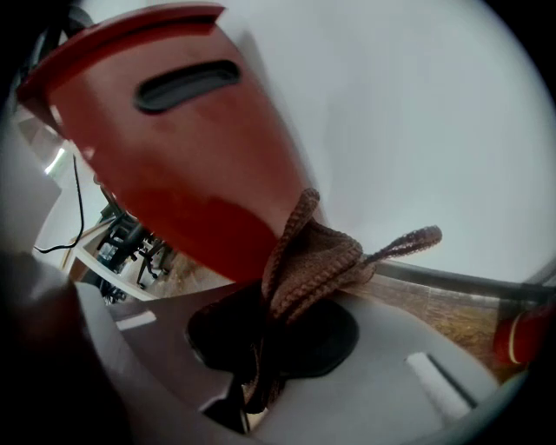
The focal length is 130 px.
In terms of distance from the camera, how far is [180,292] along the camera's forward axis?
59.8cm

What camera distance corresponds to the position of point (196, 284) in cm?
58.3

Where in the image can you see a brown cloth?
[319, 258]

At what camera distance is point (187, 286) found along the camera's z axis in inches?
23.89

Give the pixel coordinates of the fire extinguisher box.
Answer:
(175, 157)

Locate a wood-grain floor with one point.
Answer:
[456, 315]

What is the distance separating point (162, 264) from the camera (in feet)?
2.570

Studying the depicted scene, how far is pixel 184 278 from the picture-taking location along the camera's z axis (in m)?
0.662

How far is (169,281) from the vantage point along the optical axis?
0.719 m

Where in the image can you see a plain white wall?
(416, 114)
